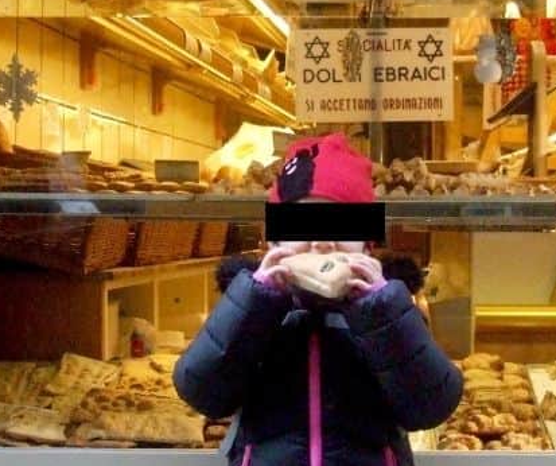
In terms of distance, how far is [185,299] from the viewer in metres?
2.37

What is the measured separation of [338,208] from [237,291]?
0.21 metres

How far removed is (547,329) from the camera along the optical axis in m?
2.37

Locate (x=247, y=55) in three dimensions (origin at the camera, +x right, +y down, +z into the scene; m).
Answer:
(-0.08, -0.46, 2.50)

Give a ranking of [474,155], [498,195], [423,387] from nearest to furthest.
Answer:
[423,387]
[498,195]
[474,155]

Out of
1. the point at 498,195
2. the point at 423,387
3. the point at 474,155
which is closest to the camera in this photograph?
the point at 423,387

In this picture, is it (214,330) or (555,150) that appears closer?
(214,330)

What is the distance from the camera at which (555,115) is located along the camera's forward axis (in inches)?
104

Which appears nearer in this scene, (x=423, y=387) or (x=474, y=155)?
(x=423, y=387)

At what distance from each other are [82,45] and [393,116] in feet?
2.92

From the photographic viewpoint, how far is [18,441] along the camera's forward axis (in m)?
2.01

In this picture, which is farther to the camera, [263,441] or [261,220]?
[261,220]

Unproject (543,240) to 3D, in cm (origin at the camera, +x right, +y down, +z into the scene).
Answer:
(62, 2, 220)

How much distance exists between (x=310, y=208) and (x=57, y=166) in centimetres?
90

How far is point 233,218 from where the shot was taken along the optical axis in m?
2.07

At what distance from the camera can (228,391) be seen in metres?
1.49

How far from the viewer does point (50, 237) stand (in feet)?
7.49

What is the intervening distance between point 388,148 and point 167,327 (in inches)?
30.0

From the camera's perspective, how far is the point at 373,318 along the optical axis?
138 cm

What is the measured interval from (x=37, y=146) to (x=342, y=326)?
1105 millimetres

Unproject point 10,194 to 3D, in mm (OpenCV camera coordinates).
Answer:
(-562, -81, 2101)

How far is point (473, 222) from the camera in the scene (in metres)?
2.00

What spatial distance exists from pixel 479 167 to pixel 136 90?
0.94m
